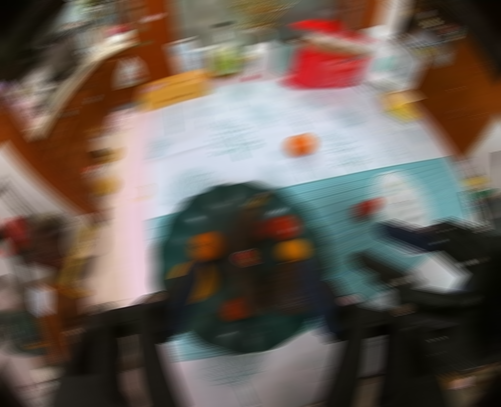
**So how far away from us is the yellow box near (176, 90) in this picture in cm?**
About 40.1 centimetres

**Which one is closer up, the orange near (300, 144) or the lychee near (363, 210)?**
The lychee

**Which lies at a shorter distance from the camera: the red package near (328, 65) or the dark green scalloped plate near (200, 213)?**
The dark green scalloped plate

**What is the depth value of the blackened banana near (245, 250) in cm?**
About 23.2 centimetres

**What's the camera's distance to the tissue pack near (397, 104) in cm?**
About 43.1 centimetres

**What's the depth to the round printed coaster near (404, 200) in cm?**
About 32.6 centimetres

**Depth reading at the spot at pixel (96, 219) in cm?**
About 97.5 centimetres

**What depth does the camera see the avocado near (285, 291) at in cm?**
About 19.9 centimetres

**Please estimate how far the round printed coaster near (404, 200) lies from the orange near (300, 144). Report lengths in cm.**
About 26.9 centimetres

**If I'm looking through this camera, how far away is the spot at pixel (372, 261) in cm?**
About 11.9 centimetres

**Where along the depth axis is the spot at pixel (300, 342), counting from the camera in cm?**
About 21.8 centimetres

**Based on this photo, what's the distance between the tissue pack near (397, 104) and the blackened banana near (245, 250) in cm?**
About 68.8 centimetres

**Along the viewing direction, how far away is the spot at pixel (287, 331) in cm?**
About 20.7 centimetres

